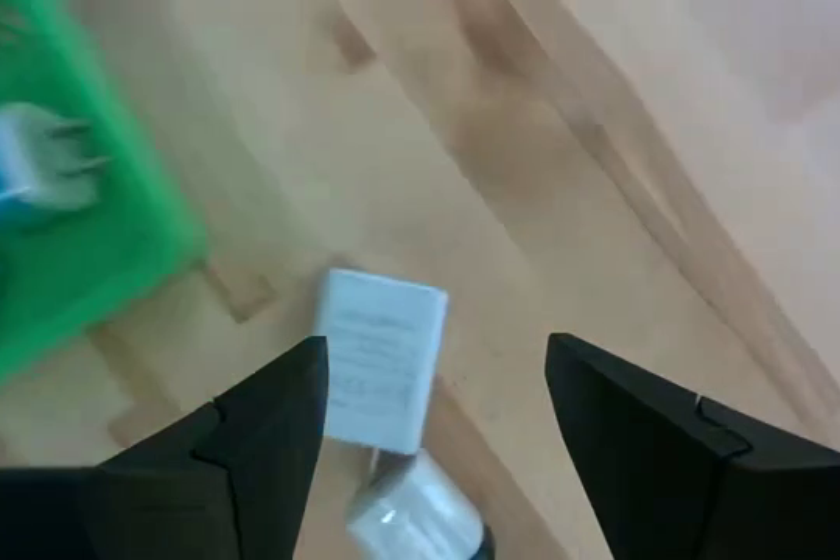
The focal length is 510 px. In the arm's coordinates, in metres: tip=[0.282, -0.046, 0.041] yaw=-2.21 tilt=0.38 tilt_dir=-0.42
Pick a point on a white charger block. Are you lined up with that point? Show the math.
White charger block: at (380, 358)
Spot straight below the gripper: (448, 336)
Offset right in the image ≈ -0.020 m
Offset up in the image ≈ -0.004 m
Image right, in the arm's axes = (cos(yaw), sin(yaw)) = (cos(-2.21), sin(-2.21)) = (-0.597, -0.803)
Image up, in the arm's axes = (-sin(yaw), cos(yaw)) = (0.803, -0.597)
Move = offset right × image right + offset up × image up = -0.020 × (-0.597, -0.803) + (-0.004) × (0.803, -0.597) = (0.009, 0.018) m
New position = tip + move = (0.282, -0.046) + (0.009, 0.018) = (0.291, -0.028) m
Length of the move = √(0.009² + 0.018²) = 0.02012 m
Lined up (within 0.02 m)? 0.02012 ≥ 0.02, so no
